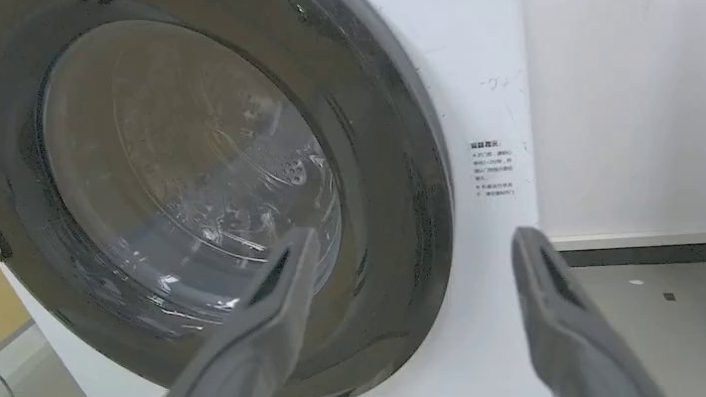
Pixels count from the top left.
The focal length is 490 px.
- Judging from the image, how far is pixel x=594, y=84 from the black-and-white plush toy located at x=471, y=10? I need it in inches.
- I can't answer that: there isn't a black-and-white plush toy in the photo.
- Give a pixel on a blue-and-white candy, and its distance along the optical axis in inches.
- This image doesn't seem to have a blue-and-white candy in it.
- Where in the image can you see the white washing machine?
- x=466, y=40
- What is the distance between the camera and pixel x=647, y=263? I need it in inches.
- Roughly 36.1 inches
